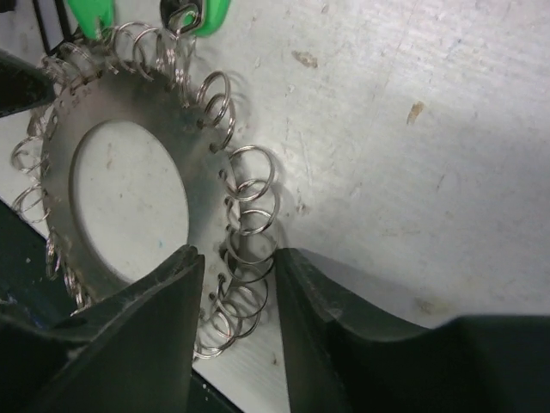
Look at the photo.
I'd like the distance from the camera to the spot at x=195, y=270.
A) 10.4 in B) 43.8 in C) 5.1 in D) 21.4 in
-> C
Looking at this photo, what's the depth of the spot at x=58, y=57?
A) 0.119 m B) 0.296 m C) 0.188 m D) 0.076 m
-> C
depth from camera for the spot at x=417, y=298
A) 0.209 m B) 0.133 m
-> B
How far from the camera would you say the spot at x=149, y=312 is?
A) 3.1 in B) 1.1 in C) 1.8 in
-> A
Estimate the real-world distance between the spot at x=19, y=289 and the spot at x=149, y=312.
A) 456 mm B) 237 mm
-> B
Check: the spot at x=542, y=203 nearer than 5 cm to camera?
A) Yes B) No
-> B
